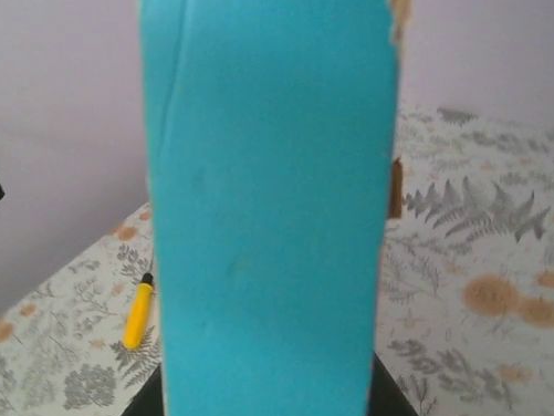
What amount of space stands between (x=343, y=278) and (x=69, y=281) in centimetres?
64.6

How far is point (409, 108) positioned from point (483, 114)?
0.101 m

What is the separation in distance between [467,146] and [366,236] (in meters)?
0.616

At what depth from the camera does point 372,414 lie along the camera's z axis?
60 millimetres

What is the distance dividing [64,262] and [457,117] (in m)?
0.612

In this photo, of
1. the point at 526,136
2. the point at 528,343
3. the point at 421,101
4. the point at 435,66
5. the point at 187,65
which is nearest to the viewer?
the point at 187,65

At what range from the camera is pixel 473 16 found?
1.887 ft

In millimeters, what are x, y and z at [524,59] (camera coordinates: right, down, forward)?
(286, -173, 570)

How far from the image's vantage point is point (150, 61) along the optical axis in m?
0.046

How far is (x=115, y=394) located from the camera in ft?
1.562

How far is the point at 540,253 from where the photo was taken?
476 mm

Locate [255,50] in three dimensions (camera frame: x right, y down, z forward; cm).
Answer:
(-0.2, -1.6, 4.7)

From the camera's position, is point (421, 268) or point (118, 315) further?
point (118, 315)

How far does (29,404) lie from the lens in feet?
1.611

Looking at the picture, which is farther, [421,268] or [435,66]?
[435,66]

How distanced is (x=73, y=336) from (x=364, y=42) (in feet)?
1.921

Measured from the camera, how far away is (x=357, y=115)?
4.9 cm

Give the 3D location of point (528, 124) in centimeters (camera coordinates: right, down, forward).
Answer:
(31.5, -10.6, 62.2)

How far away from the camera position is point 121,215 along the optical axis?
0.750 m

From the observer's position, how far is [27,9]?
56.2cm

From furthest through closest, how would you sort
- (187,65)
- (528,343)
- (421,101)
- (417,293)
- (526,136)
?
(421,101) > (526,136) > (417,293) > (528,343) > (187,65)

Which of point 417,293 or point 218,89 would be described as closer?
point 218,89

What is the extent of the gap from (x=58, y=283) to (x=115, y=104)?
271mm
